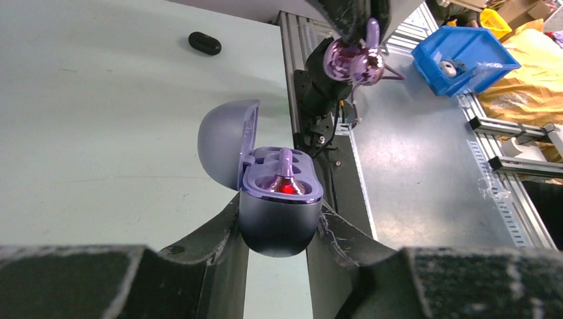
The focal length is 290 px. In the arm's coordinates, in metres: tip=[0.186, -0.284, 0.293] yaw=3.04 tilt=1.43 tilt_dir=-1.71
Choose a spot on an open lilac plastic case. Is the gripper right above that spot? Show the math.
Open lilac plastic case: at (278, 189)
Spot straight below the gripper: (221, 281)
Gap right in the image ≈ -0.017 m (as if seen from straight overhead; perspective puts the point's pixel right of the landing spot)
Gap up in the image ≈ -0.024 m (as if seen from straight overhead; perspective puts the point's pixel above the landing spot)
Image right, in the arm's axes = (cos(yaw), sin(yaw)) = (cos(3.04), sin(3.04)) = (-0.995, 0.101)
Image up, in the arm's axes = (-sin(yaw), cos(yaw)) = (-0.101, -0.995)
Move = gap right × image right + gap up × image up = -0.017 × (-0.995, 0.101) + (-0.024) × (-0.101, -0.995) = (0.019, 0.022) m
Goal = tip + move = (0.186, -0.284) + (0.019, 0.022) = (0.205, -0.262) m
Distance to move = √(0.019² + 0.022²) = 0.029 m
Lined up (within 0.02 m)? 0.029 ≥ 0.02, so no
